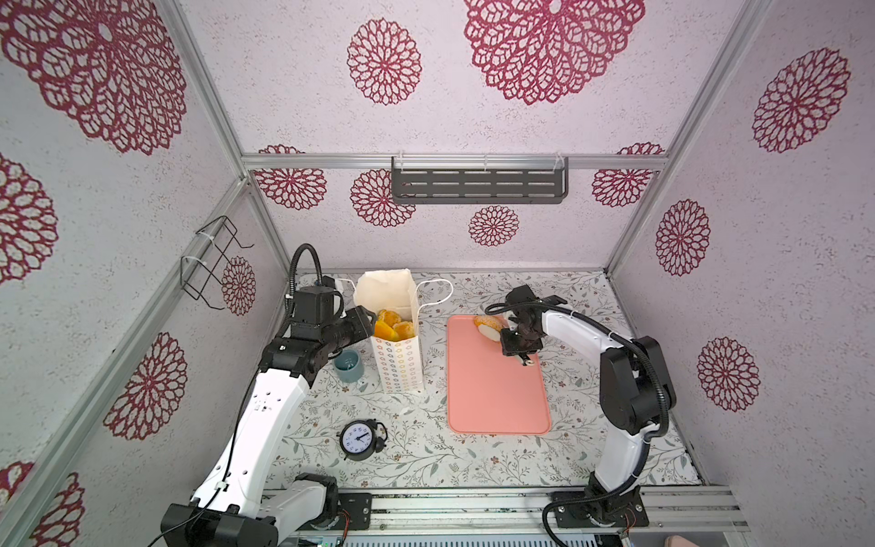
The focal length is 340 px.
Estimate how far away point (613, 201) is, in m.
1.079
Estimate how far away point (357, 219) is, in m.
1.116
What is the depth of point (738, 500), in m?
0.770
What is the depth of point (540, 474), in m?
0.808
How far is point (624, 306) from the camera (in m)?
1.204
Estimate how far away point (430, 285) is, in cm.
119.3
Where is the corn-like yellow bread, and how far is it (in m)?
(390, 317), 0.960 m
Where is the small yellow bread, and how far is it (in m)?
(405, 330), 0.887 m
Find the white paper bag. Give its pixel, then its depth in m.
(377, 291), 0.904 m
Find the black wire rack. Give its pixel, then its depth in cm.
(208, 254), 80.4 cm
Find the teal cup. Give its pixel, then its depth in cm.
(349, 368), 90.6 cm
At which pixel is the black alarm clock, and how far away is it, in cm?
(360, 440), 82.8 cm
